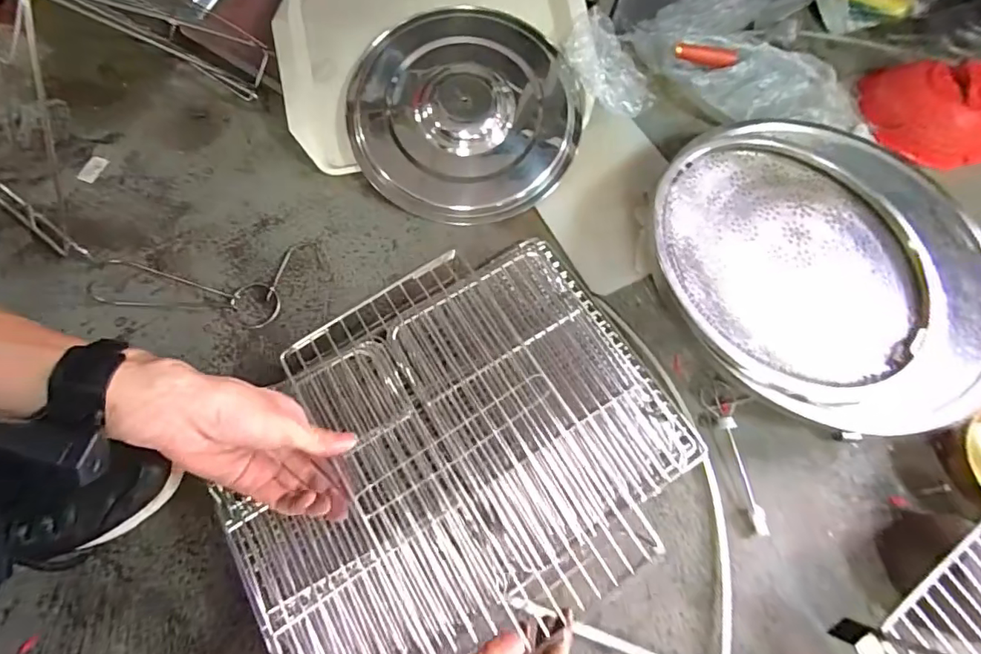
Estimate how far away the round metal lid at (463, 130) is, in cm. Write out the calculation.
Edge pixels: (345, 116), (583, 116)
True size ≈ 32.1 cm
Size in pixels = 583 - 345 = 238 px
Focal length ≈ 510 px
Depth = focal length * true size / size in pixels = 510 * 32.1 / 238 = 68.8 cm
